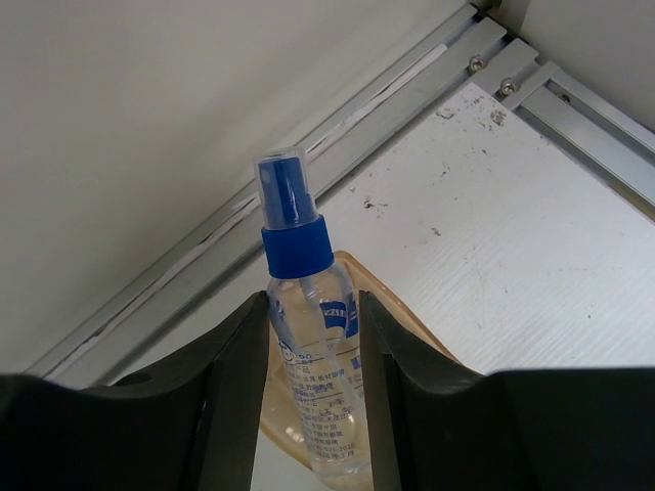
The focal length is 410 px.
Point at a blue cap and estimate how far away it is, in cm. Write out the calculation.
Location: (294, 232)
Opposite edges: (264, 219), (316, 208)
Apparent size = sqrt((316 - 264)**2 + (219 - 208)**2) = 53 px
Real size ~ 1.8 cm
Distance from the camera = focal length * real size / apparent size = 410 * 1.8 / 53 = 13.9 cm
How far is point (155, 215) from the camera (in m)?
0.24
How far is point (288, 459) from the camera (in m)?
0.22
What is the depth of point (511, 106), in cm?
28.2
